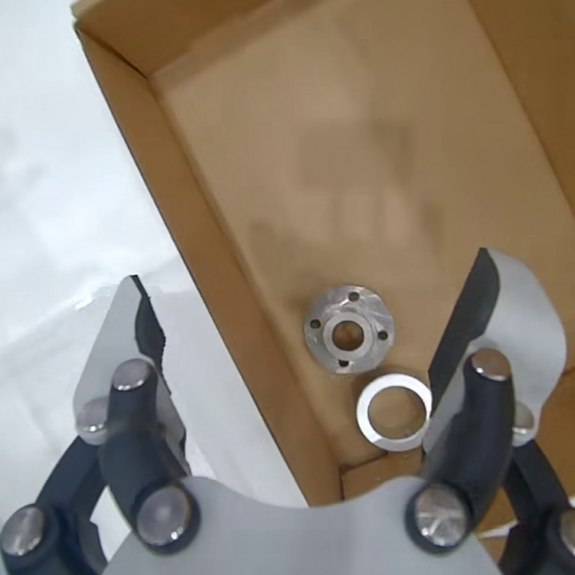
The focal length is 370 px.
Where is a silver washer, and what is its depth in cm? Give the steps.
Location: (349, 327)
Edges: (305, 340), (393, 320)
Apparent size = sqrt((393 - 305)^2 + (340 - 320)^2) = 90 px
Physical size: about 5.5 cm
Distance from the camera = focal length * physical size / apparent size = 370 * 5.5 / 90 = 22.6 cm
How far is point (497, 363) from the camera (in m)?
0.074
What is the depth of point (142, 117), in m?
0.198
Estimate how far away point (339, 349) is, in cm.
22.3
